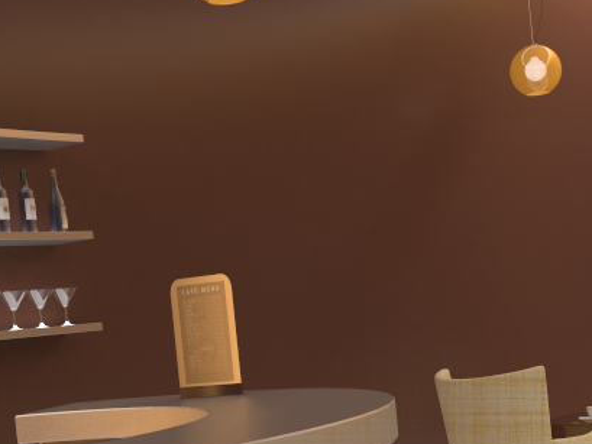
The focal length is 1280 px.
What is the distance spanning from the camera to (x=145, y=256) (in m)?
6.46

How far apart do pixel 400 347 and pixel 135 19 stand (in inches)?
96.0

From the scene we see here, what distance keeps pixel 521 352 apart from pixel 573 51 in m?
2.02

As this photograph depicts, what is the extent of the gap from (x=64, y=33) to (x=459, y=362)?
311cm

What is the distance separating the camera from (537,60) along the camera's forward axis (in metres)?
7.44

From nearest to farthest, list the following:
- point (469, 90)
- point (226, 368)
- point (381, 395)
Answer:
1. point (381, 395)
2. point (226, 368)
3. point (469, 90)

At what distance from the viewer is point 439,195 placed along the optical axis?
781cm

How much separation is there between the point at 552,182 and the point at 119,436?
4.72 metres

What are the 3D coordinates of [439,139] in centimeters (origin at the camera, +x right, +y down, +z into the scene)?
(87, -50, 785)

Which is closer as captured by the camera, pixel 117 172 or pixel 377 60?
pixel 117 172

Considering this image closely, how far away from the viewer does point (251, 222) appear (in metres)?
6.98

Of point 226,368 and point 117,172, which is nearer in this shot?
point 226,368

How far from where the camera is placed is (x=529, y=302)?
8.07 meters

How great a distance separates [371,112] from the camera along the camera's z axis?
299 inches

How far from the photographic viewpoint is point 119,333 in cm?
628

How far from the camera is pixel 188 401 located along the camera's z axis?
422cm

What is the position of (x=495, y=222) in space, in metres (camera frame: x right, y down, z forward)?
(1.24, 0.00, 8.01)

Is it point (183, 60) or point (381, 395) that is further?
point (183, 60)

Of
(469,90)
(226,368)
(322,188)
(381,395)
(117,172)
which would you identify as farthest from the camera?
(469,90)

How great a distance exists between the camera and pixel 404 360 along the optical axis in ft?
24.7

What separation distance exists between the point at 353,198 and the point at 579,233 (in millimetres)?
1760

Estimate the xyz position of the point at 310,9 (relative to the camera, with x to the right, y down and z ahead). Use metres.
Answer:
(0.08, -1.20, 7.43)

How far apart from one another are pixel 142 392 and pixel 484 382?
1.72m
